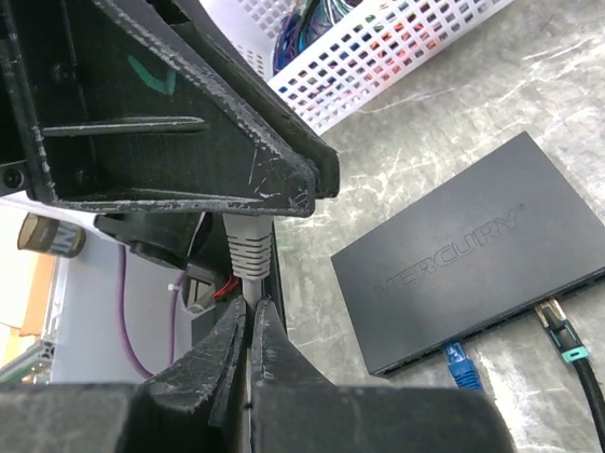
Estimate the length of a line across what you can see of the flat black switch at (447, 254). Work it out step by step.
True size ≈ 15.7 cm
Edges: (345, 301), (579, 196)
Size in pixels = √((579 - 345)² + (301 - 196)²) = 256 px
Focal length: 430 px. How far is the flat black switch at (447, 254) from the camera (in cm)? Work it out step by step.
Depth = focal length × true size / size in pixels = 430 × 15.7 / 256 = 26.4 cm
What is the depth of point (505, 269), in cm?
24.9
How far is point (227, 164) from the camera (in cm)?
11.6
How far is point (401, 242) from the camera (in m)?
0.301
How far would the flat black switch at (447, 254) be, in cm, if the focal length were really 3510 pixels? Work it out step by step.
Depth = focal length × true size / size in pixels = 3510 × 15.7 / 256 = 215.3 cm
